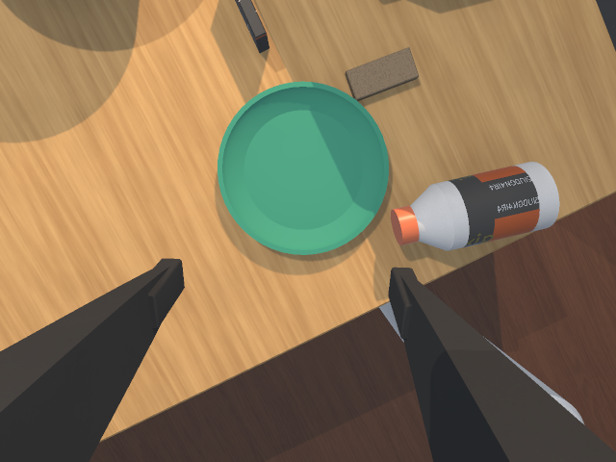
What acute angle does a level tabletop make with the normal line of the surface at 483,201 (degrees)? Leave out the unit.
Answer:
73
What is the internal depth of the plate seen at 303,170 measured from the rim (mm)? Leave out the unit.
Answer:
11
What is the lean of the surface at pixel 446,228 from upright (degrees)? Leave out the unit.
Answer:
55
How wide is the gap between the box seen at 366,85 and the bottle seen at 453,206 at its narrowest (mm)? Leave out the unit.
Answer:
87
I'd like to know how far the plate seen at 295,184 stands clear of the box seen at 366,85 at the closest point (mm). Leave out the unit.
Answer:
3
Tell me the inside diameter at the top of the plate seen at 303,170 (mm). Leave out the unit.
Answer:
133
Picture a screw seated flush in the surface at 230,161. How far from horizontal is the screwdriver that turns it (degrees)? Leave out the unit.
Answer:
55
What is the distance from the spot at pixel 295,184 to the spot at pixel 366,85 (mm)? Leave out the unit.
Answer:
99
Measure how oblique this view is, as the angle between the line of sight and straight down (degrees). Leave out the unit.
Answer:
6
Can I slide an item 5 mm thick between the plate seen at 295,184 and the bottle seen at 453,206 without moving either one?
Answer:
yep
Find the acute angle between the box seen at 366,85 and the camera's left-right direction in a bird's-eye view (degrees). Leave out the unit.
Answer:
21
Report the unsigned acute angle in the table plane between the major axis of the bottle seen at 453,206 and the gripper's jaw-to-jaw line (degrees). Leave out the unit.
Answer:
15
